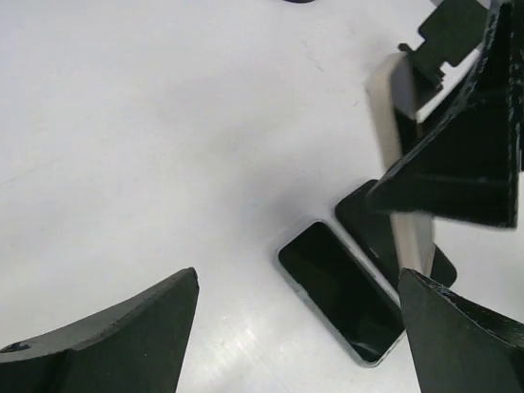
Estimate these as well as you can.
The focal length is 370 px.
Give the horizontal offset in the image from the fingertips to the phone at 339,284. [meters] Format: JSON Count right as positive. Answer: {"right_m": 0.039}
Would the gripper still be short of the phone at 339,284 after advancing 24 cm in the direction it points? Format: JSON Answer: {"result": false}
